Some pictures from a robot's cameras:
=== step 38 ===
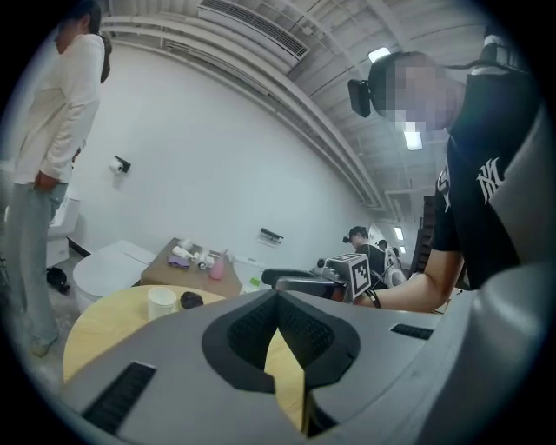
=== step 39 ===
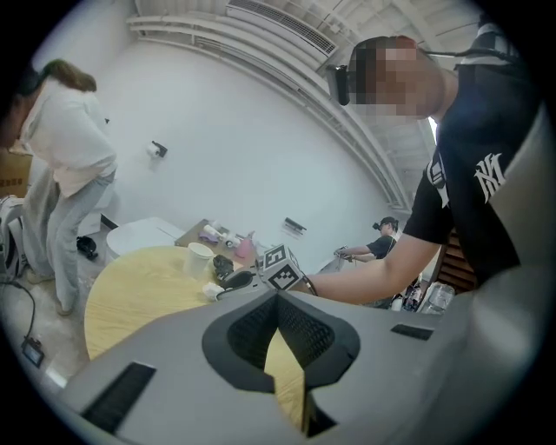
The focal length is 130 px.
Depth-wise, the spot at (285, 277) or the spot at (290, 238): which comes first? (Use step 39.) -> spot at (285, 277)
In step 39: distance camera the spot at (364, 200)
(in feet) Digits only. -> 6.5
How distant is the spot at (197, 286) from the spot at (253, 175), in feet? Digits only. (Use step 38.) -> 3.8
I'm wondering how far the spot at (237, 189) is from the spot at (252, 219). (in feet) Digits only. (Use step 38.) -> 1.2
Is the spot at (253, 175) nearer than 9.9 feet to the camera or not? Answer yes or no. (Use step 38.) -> Yes
